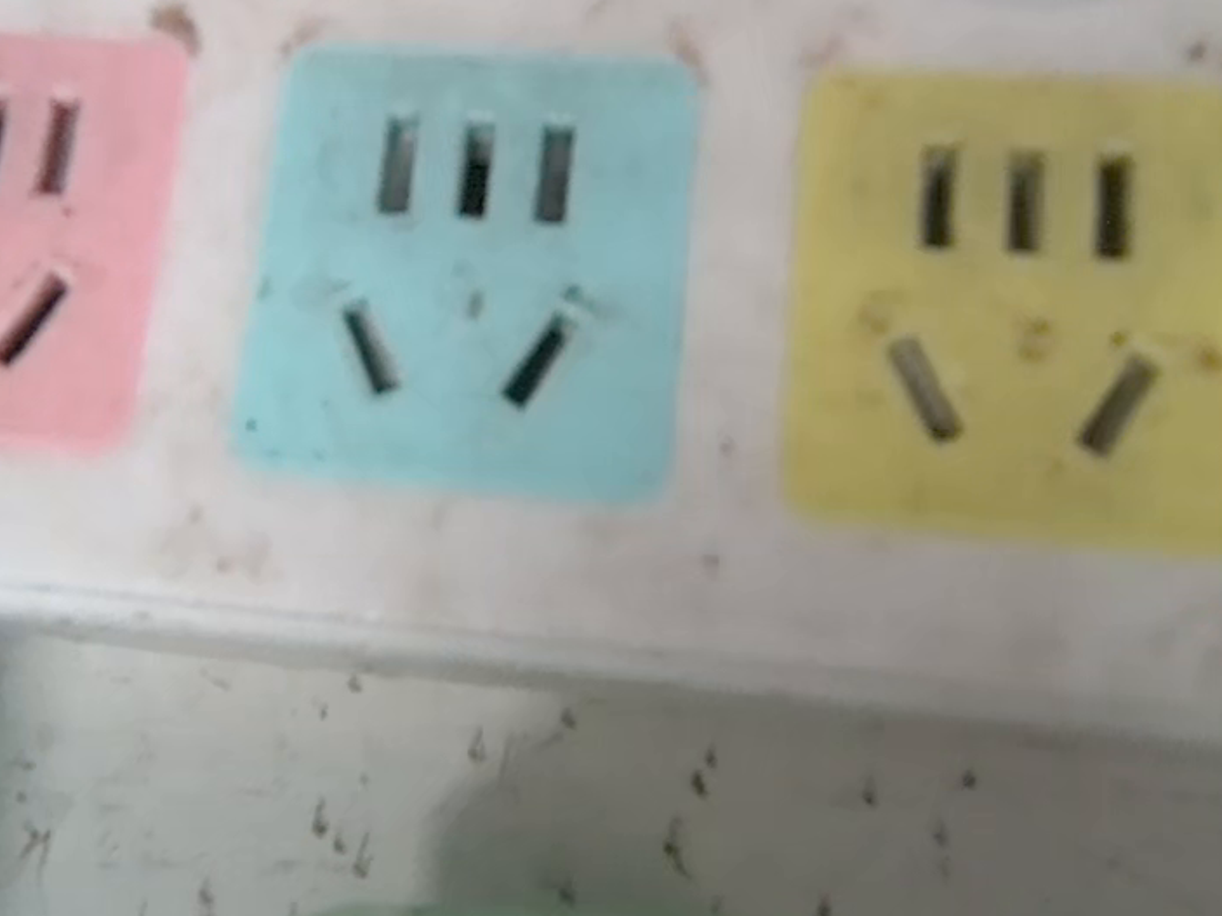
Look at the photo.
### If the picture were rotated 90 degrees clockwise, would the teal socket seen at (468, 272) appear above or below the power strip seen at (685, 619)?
above

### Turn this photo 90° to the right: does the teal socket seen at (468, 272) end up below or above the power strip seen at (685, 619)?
above

